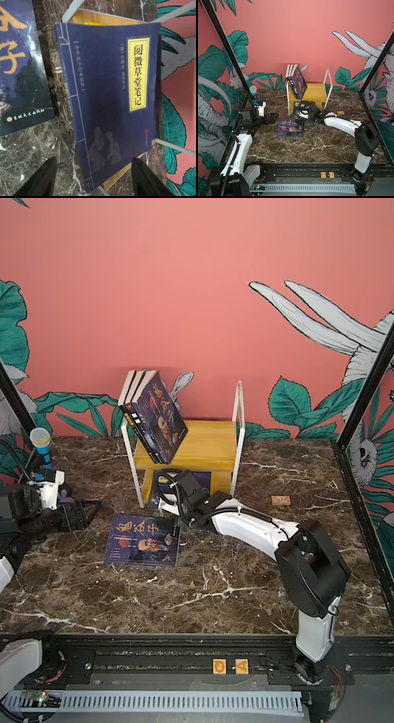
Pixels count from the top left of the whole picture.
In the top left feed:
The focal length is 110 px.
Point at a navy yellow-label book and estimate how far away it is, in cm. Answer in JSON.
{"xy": [107, 101], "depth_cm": 14.5}
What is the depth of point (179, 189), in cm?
46.2
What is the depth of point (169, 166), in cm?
47.0
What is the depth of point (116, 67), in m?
0.147
